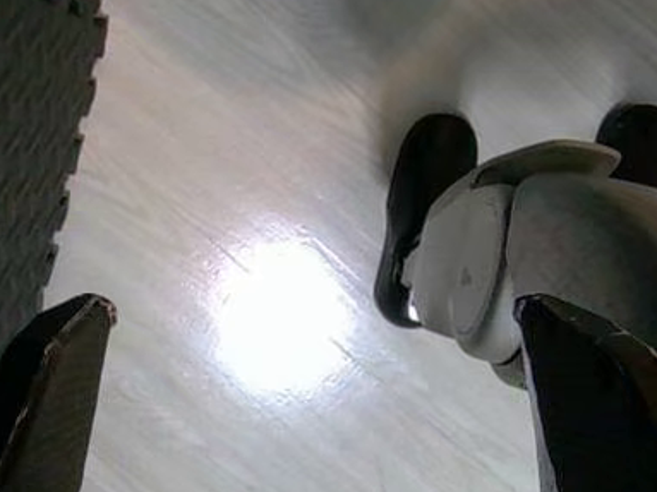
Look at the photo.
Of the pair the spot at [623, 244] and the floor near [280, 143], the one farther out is the floor near [280, 143].
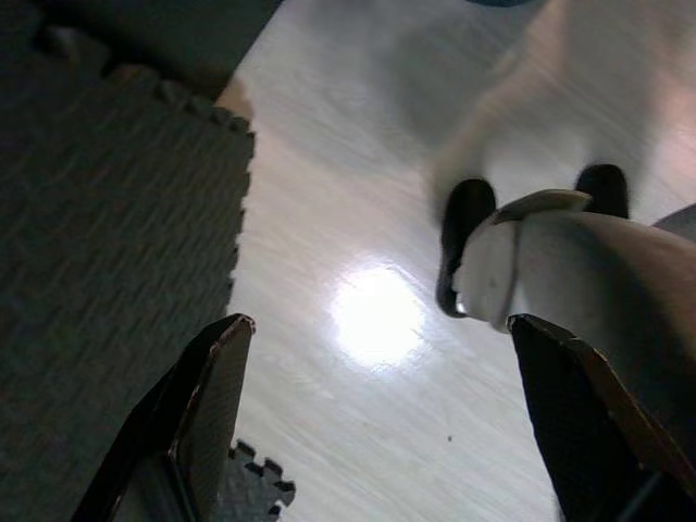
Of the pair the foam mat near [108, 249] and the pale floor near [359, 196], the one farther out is the pale floor.
